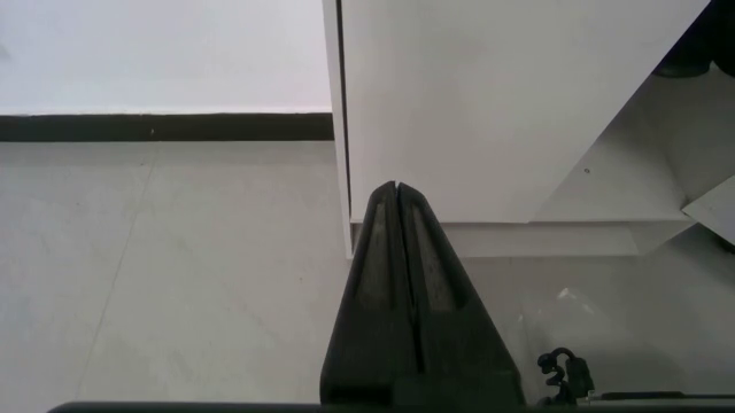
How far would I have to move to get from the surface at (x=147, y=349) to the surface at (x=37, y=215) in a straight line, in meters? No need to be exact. Around 0.30 m.
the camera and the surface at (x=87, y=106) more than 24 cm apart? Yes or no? Yes.
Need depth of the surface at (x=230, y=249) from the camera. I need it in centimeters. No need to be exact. Around 56 cm.
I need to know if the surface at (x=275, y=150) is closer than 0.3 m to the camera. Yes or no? No.
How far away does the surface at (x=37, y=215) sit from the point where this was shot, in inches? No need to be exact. Around 23 in.
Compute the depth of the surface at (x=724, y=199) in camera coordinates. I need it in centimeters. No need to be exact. Around 41 cm.
